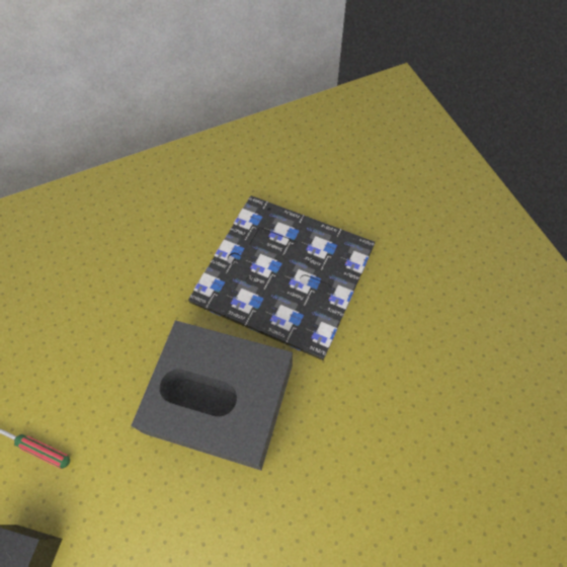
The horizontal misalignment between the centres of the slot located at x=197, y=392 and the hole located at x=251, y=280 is 16 cm.
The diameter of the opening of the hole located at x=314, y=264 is 2 cm.
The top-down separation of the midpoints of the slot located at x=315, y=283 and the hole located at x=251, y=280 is 8 cm.
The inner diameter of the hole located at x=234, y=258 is 2 cm.
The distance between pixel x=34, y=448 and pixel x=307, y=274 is 36 cm.
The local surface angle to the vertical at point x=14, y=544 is 90 deg.
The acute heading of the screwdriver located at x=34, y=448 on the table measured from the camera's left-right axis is 23 deg.
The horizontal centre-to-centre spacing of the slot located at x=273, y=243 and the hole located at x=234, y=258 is 6 cm.
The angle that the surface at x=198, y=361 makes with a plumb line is 90 deg.
